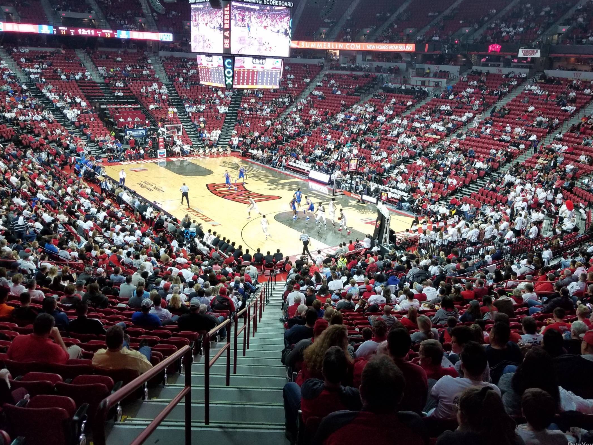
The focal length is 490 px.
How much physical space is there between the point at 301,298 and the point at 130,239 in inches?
364

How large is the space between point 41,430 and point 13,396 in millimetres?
472

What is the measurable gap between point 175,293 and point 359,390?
6.20m

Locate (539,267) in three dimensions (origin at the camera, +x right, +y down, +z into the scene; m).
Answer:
(6.64, 1.22, 13.25)

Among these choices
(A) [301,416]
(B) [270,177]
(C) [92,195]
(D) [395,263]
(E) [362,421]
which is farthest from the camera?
(B) [270,177]

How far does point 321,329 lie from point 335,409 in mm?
2165

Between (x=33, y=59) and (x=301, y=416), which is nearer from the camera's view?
(x=301, y=416)

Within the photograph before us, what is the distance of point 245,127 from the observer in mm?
42294

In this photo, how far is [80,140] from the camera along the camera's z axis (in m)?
35.8

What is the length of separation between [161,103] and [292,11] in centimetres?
2112

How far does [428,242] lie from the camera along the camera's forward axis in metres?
19.6

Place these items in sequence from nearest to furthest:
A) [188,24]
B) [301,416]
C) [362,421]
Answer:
[362,421] < [301,416] < [188,24]

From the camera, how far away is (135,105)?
138 feet

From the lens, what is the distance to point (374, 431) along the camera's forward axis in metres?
2.67

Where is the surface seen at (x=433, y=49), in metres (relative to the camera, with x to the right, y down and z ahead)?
(10.97, -13.82, 38.64)

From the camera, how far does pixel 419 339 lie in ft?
19.5

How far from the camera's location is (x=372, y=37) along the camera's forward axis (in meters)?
45.9

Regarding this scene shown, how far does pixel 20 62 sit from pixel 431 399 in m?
45.9

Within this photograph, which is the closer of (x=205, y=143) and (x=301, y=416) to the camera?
(x=301, y=416)

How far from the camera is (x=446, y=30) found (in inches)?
1612

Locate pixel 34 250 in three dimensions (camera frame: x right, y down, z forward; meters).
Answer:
(-6.70, 0.71, 12.70)

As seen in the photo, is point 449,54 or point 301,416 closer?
point 301,416

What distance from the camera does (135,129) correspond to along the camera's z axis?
38153mm
